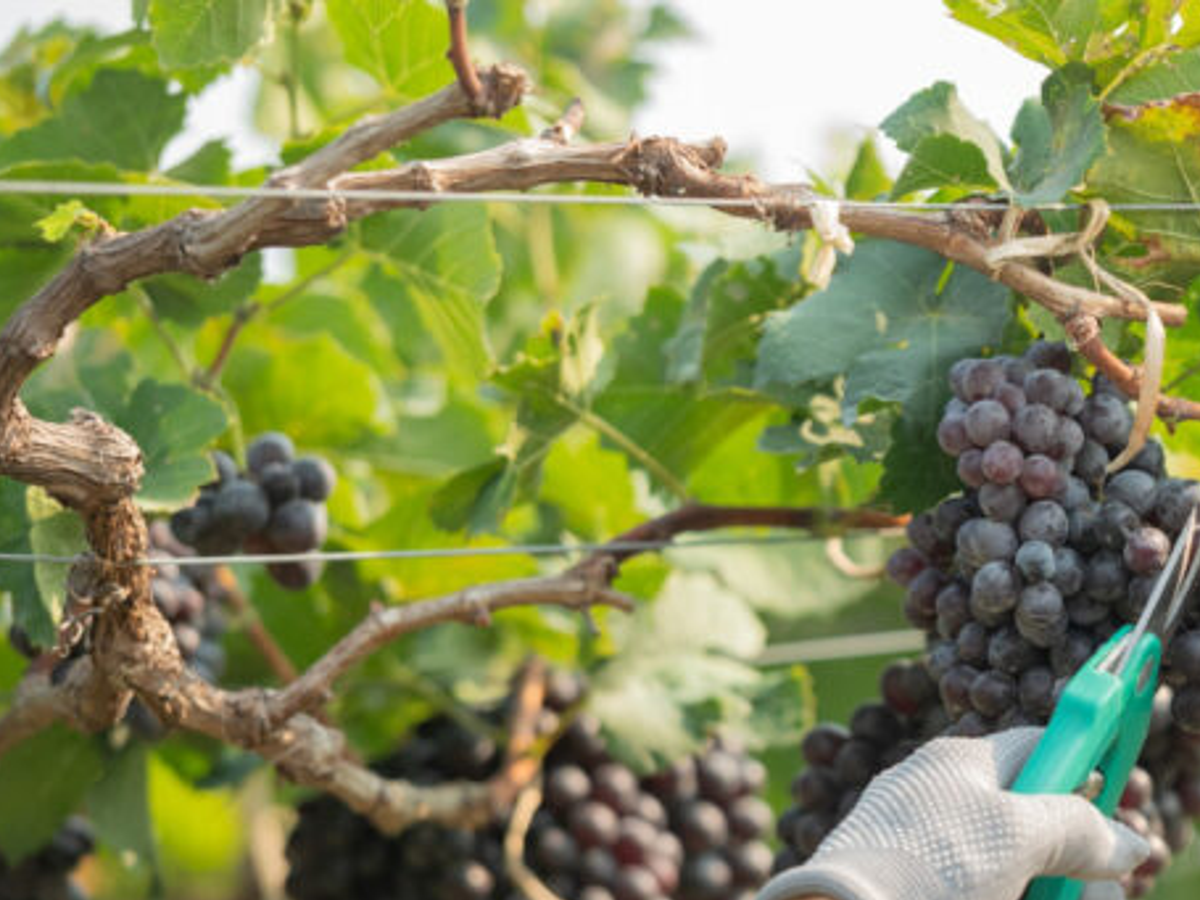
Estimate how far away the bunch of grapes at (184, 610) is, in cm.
233.5
